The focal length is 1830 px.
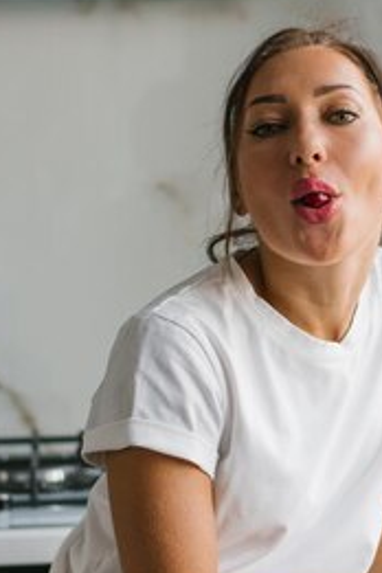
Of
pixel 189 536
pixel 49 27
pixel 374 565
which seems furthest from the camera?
pixel 49 27

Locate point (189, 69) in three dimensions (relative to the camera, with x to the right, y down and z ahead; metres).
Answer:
(0.00, -0.30, 2.56)

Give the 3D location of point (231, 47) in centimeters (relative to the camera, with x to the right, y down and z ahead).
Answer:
(6, -33, 256)

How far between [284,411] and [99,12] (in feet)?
3.82

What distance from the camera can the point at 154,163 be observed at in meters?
2.57

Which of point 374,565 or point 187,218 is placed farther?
point 187,218

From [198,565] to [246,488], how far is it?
11 cm

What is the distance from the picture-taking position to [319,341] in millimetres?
1549

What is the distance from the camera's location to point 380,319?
1634 millimetres

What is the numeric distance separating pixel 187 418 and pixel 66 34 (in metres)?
1.22

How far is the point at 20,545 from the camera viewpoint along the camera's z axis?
78.2 inches

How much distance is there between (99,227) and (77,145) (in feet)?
0.38

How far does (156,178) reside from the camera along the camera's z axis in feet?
8.43

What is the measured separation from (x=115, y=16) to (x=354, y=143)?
41.8 inches

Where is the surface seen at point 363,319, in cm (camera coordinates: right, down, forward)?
(15, 3, 162)

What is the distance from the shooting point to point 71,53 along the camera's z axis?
2.56m

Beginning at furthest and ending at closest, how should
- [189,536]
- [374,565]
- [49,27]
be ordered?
1. [49,27]
2. [374,565]
3. [189,536]

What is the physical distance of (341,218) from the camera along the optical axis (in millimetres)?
1518

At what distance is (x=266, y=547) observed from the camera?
1.52 metres

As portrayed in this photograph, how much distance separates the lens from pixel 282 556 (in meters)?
1.53

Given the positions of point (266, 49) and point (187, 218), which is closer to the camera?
point (266, 49)

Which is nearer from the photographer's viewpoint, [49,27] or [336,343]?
[336,343]

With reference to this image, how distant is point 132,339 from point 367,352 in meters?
0.23
